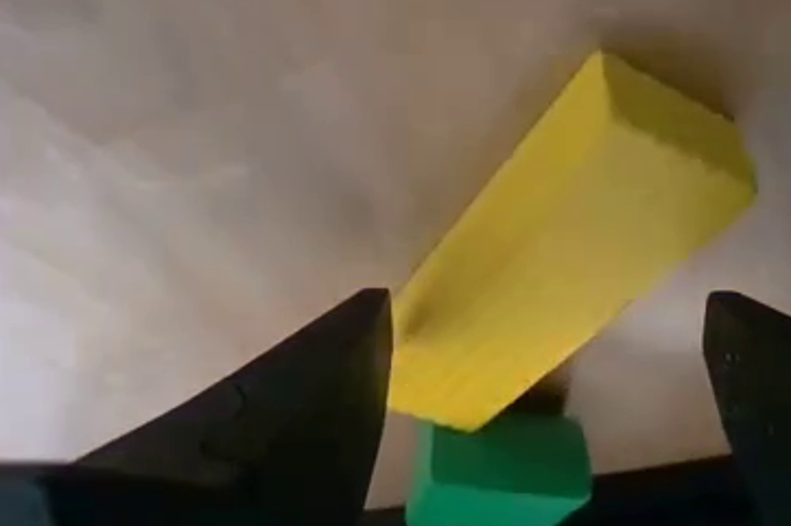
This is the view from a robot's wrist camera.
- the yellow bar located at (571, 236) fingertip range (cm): 2.4
